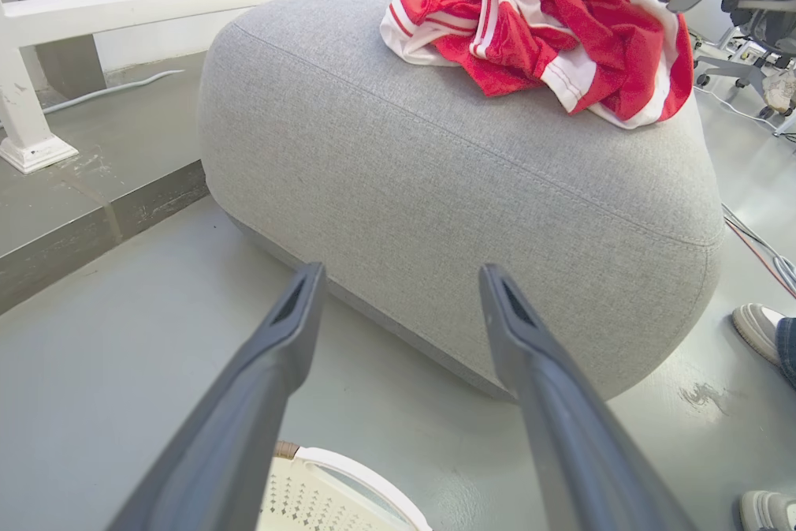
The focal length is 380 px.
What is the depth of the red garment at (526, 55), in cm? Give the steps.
Real size ≈ 25.6 cm
Endpoints: (399, 55), (691, 55)
Size in the image = 691 − 399 = 292 px
Depth = focal length × real size / size in the image = 380 × 25.6 / 292 = 33.3 cm
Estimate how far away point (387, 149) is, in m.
0.326
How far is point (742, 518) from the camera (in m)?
0.454
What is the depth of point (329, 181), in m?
0.362
